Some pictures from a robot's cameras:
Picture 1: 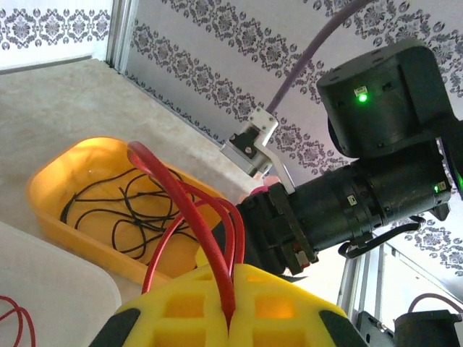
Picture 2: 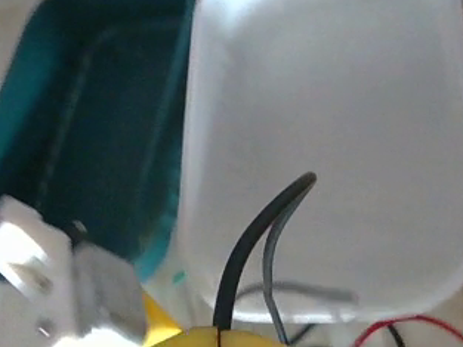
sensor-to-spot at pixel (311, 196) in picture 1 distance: 22 cm
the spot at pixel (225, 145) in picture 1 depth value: 25 cm
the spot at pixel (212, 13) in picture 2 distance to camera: 39 cm
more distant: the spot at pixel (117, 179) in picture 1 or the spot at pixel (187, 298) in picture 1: The spot at pixel (117, 179) in picture 1
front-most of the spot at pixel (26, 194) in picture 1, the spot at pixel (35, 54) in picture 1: The spot at pixel (26, 194) in picture 1
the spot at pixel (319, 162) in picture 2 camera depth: 38 cm
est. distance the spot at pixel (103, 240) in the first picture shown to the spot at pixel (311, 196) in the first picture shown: 28 cm
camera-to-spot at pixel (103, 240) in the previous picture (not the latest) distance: 37 cm
